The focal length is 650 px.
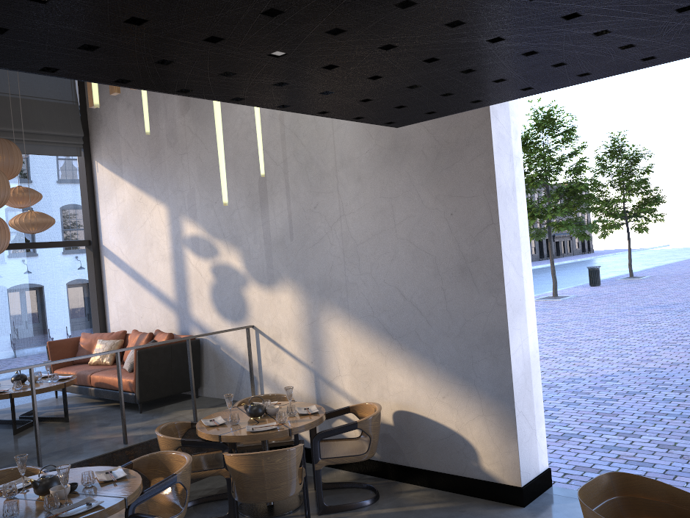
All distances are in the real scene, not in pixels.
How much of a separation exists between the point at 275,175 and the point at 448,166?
6.75ft

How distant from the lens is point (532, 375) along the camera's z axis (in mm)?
5320

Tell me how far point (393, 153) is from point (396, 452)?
8.75ft

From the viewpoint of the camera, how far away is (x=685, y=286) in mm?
22346

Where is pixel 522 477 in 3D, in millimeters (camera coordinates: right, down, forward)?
(1384, 1708, 5084)

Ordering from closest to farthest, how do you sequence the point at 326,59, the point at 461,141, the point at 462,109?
the point at 326,59 → the point at 462,109 → the point at 461,141

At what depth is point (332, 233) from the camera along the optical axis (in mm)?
6205

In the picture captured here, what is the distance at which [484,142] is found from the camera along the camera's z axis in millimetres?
5091

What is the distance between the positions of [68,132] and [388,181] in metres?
5.26

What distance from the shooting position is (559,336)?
13.8m

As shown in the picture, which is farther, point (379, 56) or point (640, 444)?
point (640, 444)

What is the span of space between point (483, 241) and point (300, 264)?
206 cm

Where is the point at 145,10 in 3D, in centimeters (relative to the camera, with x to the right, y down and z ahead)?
(-17, -22, 57)

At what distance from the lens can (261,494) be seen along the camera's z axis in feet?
14.9

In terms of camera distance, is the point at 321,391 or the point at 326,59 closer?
the point at 326,59

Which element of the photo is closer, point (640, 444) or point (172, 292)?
point (640, 444)

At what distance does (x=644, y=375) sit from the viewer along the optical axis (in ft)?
31.0

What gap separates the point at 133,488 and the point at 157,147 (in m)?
5.01

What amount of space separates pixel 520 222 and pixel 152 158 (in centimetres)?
483

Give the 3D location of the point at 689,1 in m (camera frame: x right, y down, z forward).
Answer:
(0.36, -0.26, 0.67)

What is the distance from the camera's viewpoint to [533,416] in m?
5.29

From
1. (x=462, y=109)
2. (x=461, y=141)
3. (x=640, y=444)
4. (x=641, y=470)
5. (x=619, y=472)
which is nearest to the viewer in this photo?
(x=462, y=109)

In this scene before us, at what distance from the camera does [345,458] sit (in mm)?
5279
